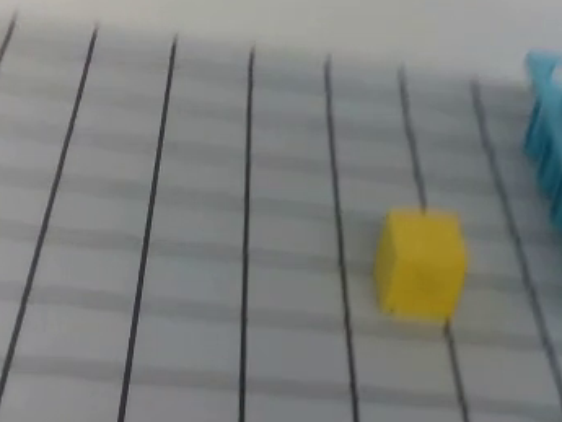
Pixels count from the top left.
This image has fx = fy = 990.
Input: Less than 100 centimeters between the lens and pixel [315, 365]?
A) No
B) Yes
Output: B
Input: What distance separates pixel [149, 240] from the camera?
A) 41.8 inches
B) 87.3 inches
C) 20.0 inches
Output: C
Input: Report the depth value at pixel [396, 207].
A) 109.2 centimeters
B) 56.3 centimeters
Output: B
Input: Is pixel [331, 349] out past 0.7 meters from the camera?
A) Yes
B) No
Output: B
